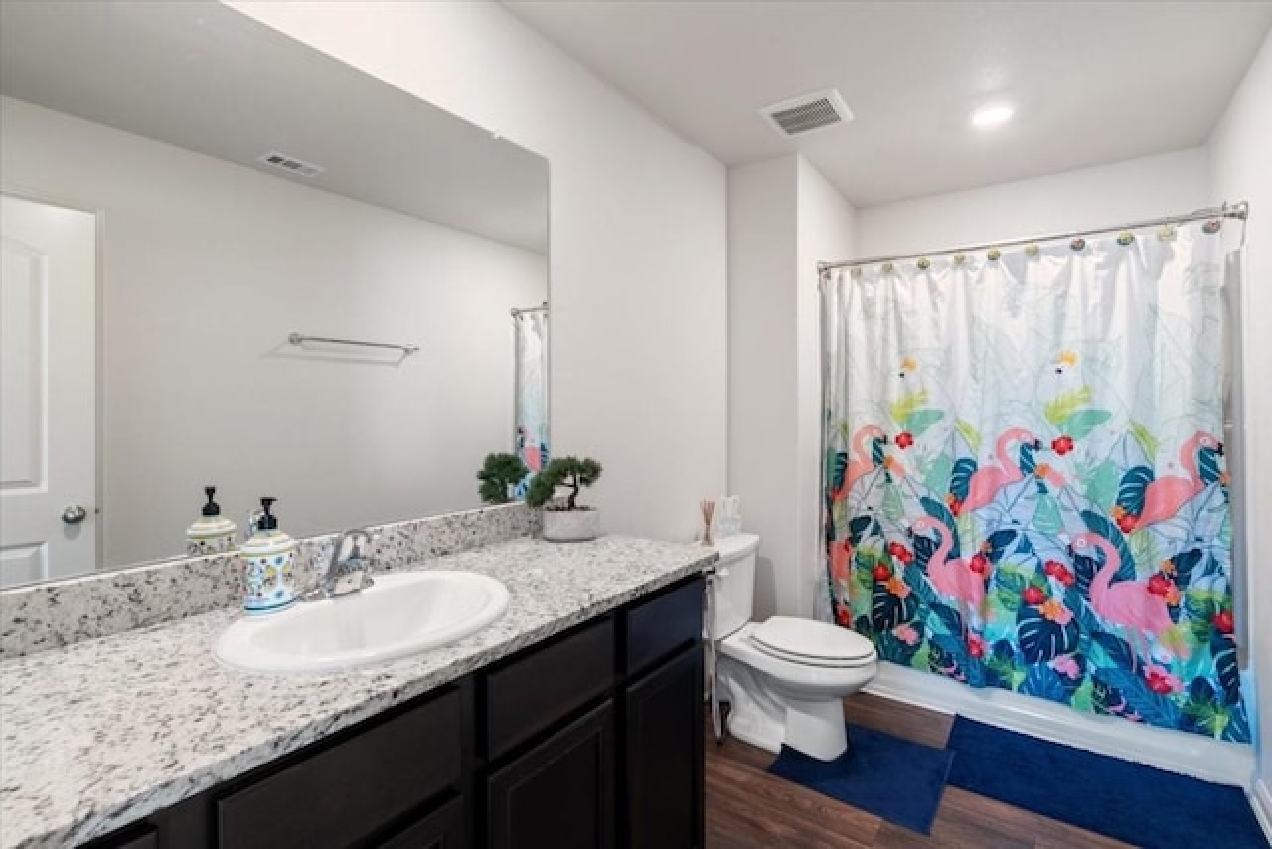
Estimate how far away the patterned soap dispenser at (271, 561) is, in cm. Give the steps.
Opposite edges: (267, 496), (266, 612)
True size ≈ 21.1 cm
Apparent size = √((267 − 266)² + (612 − 496)²) = 116 px
Focal length ≈ 610 px
Depth = focal length × true size ÷ apparent size = 610 × 21.1 ÷ 116 = 111.0 cm
